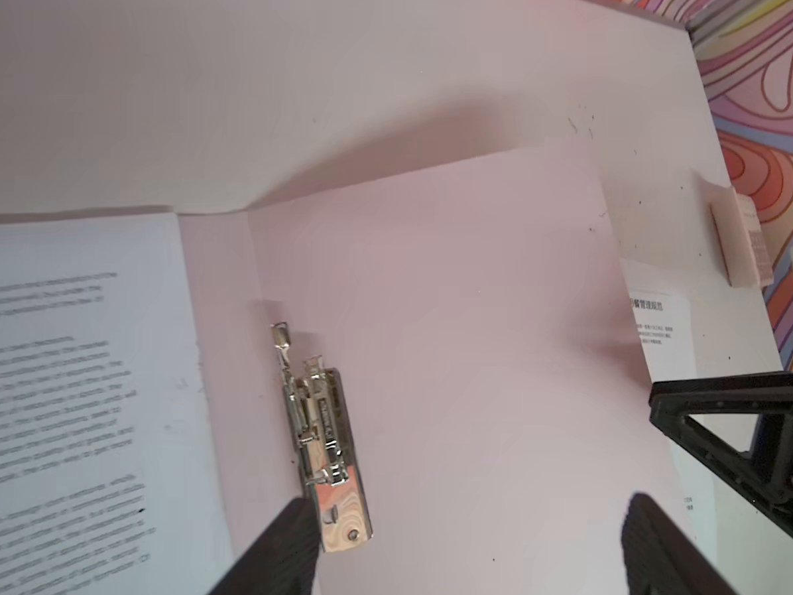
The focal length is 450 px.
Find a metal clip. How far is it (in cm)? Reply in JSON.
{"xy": [311, 392], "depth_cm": 27.4}
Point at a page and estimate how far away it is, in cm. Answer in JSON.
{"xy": [28, 538], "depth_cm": 20.7}
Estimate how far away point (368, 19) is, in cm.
36.8
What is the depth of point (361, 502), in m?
0.27
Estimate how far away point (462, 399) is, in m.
0.27
